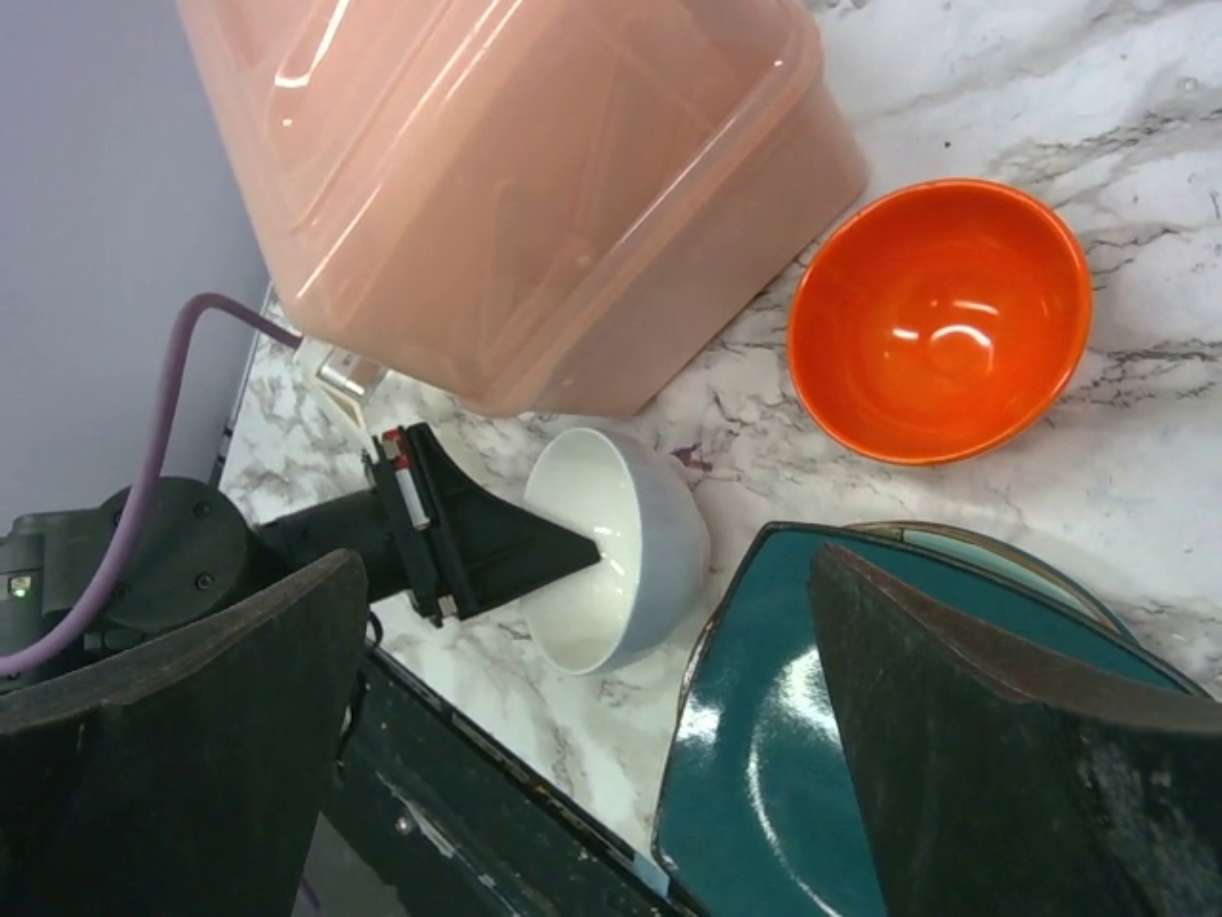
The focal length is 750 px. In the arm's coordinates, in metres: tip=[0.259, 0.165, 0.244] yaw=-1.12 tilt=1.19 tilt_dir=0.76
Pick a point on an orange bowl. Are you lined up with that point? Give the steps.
Orange bowl: at (940, 323)
Where the gripper would land, going straight down: (921, 591)
Offset right in the picture: about 0.027 m
Offset up in the picture: about 0.109 m
Picture right, in the arm's axes = (cos(yaw), sin(yaw)) = (cos(-1.12), sin(-1.12)) = (0.436, -0.900)
Picture up, in the arm's axes = (-sin(yaw), cos(yaw)) = (0.900, 0.436)
Move = offset right * picture right + offset up * picture up = 0.027 * (0.436, -0.900) + 0.109 * (0.900, 0.436) = (0.110, 0.023) m
Goal = tip + move = (0.259, 0.165) + (0.110, 0.023) = (0.369, 0.188) m
Length of the move = sqrt(0.110^2 + 0.023^2) = 0.112 m
Lined up (within 0.02 m)? 0.112 >= 0.02, so no
